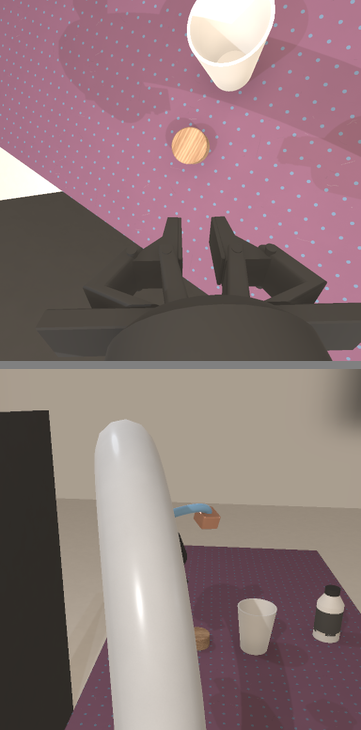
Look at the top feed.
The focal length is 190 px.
Prompt: How far must I push the gripper forward so the fingertips line up with the cylinder? Tell me briefly.
Response: Around 160mm to go.

Prompt: how far left right up down to get on the cup
Answer in a sentence.
Response: Move 54mm right and 117mm up to align with the cup.

Prompt: Along the line the hand is pointing, how far ahead of the fingertips does the cup lie? Tell me briefly.
Response: 199mm ahead.

